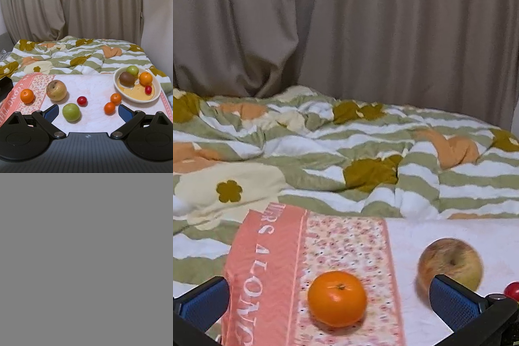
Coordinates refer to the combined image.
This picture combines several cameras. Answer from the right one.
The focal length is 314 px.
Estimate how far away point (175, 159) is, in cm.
81.7
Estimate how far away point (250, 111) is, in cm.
105.8
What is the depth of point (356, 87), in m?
1.434
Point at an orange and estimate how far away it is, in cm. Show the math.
Pixel: (337, 298)
Endpoints: (306, 302), (368, 298)
Size in the image = sqrt((368 - 306)^2 + (302 - 298)^2) = 62 px
Physical size: about 5.9 cm
Distance = focal length * physical size / size in the image = 314 * 5.9 / 62 = 29.9 cm
